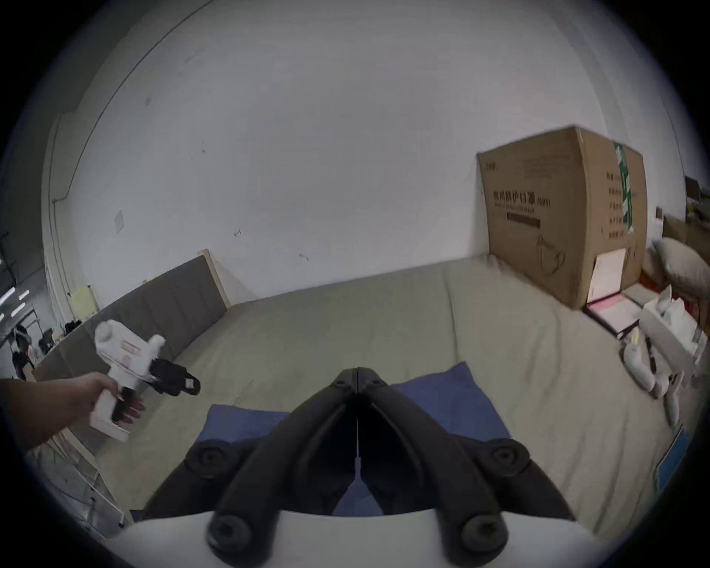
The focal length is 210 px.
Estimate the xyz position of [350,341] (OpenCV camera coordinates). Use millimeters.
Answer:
(-11, 156, 561)

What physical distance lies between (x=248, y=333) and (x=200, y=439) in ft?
1.591

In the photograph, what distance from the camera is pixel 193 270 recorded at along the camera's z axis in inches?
36.19

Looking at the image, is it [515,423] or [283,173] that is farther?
[283,173]

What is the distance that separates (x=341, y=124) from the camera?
30.04 inches

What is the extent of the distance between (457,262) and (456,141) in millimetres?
573

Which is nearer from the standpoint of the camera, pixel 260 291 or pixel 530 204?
pixel 530 204

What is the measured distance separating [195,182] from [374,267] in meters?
1.145

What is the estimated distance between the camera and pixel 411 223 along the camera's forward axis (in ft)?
3.017

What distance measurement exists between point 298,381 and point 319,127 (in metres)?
0.999

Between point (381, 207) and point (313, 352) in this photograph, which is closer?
point (313, 352)

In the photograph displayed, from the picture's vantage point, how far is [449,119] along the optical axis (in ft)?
2.308

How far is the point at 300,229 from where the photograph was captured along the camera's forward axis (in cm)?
97.2

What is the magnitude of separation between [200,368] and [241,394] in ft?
0.950

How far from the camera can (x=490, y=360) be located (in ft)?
1.182

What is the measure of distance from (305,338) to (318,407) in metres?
0.580

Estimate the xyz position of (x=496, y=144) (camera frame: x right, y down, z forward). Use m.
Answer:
(0.684, -0.674, 0.714)

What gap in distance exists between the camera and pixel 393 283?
0.864 m

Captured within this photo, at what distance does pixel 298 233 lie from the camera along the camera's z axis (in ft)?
3.217

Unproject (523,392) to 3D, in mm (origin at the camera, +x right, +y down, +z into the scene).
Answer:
(302, 193, 263)

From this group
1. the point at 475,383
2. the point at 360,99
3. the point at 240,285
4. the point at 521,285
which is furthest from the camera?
the point at 240,285

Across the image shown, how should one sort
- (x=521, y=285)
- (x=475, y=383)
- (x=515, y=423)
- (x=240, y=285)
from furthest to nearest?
1. (x=240, y=285)
2. (x=521, y=285)
3. (x=475, y=383)
4. (x=515, y=423)
